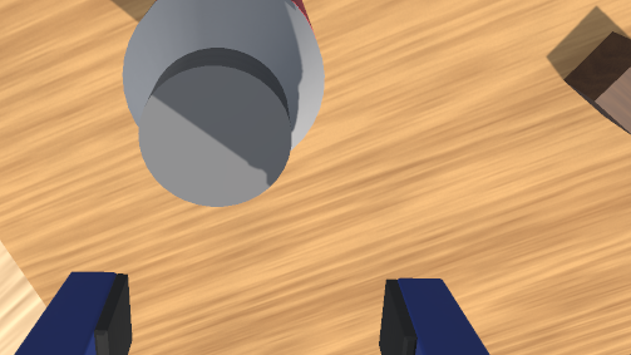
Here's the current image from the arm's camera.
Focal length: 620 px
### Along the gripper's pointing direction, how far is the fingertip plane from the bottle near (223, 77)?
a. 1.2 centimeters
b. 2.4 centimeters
b

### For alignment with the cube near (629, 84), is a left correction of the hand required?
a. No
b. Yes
a

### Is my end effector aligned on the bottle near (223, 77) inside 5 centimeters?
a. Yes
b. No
a

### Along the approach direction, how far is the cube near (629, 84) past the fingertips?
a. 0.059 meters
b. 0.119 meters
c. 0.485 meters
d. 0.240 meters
b

